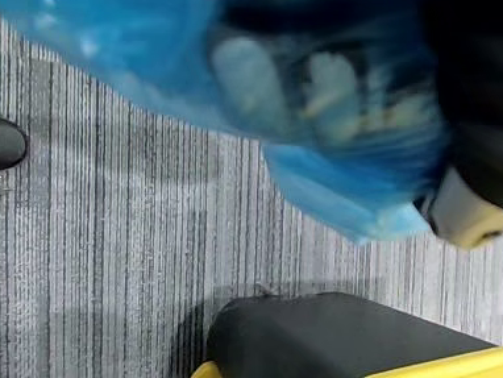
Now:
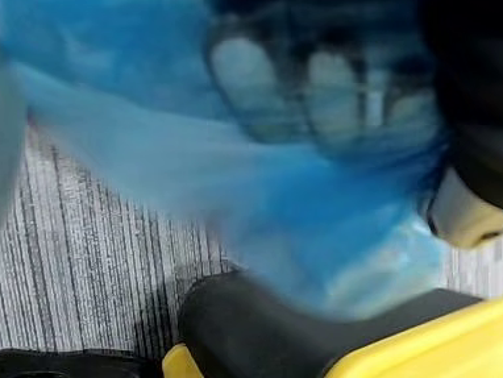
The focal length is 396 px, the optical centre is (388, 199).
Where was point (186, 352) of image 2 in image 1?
[214, 369]
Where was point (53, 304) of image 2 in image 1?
[106, 310]
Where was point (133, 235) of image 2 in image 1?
[183, 253]
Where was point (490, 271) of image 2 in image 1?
out of view
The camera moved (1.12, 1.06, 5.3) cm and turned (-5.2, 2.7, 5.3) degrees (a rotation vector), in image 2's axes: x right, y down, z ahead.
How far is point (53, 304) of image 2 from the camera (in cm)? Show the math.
Match in image 1: (106, 310)
Lens distortion: small
Without the rotation = (106, 310) rotated by (5.2, -2.7, -5.3) degrees = (94, 302)
Shift in x = 94 - 53 = 41 px
Pixels from centre = 94 - 388 = -294 px
Depth = (focal length * move right - pixels from centre * move ahead) / shift = (396 * 1.12 - (-294) * 5.3) / 41 = (443.52 - (-1558.2)) / 41 = 2001.72 / 41 = 48.8 cm
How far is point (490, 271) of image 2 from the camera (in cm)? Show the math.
Match in image 1: out of view, so can't triangulate
Depth by eye: about 100.2 cm
